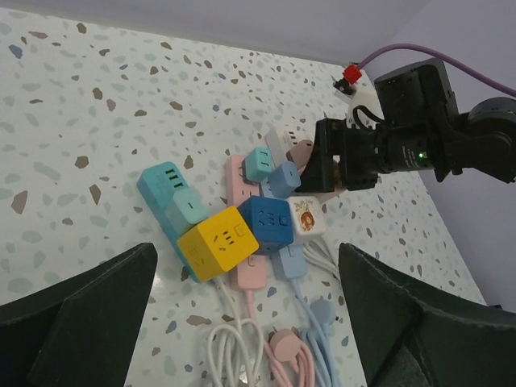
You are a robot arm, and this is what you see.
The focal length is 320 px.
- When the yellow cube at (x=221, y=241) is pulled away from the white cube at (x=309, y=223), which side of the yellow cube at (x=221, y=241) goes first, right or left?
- left
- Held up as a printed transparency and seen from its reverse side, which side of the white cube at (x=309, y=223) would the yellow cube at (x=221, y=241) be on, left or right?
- right
